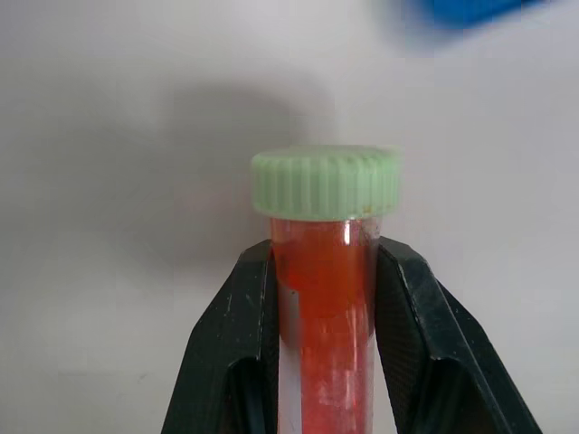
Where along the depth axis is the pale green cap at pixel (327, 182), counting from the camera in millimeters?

70

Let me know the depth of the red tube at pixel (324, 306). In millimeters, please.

78

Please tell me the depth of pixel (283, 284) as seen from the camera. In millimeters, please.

82

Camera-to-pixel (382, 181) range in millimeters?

75

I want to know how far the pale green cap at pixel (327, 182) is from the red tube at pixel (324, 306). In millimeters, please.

28

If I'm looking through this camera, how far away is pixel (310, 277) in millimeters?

77

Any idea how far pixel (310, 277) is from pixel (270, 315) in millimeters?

12

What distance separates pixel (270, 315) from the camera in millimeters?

73

